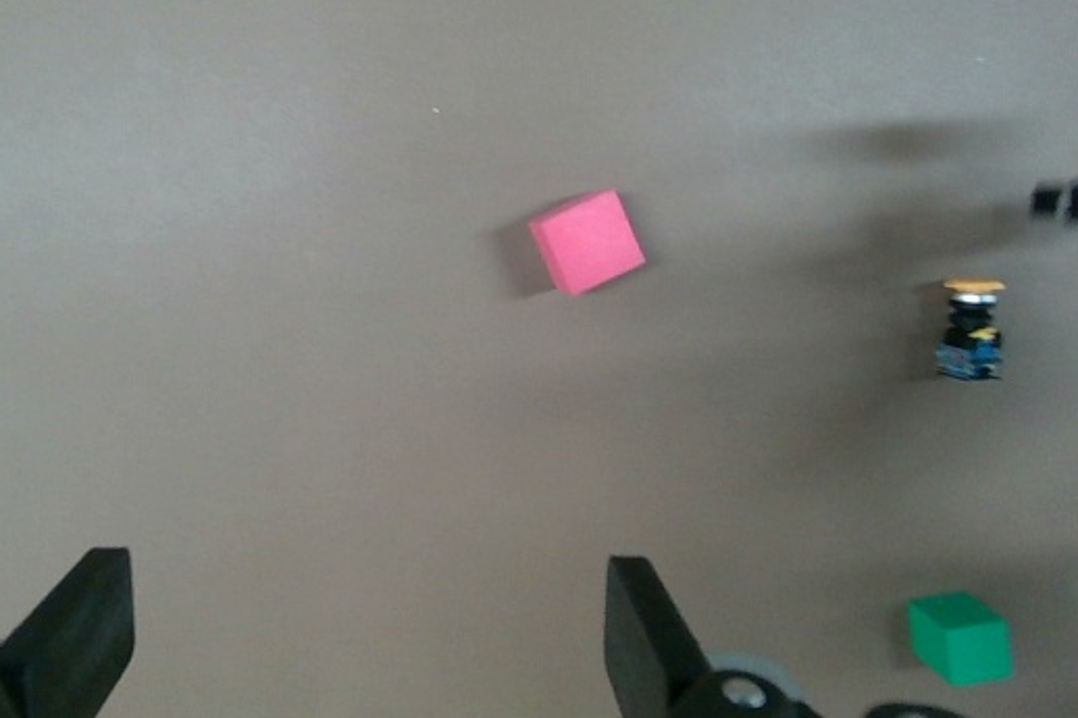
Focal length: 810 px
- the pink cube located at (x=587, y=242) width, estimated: 2.7 in
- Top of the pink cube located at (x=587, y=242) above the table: 2.2 in
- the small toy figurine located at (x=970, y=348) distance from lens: 24.7 in
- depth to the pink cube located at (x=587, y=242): 23.2 in
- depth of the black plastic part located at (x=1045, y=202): 24.7 in
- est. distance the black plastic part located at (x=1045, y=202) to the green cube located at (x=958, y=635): 13.8 in
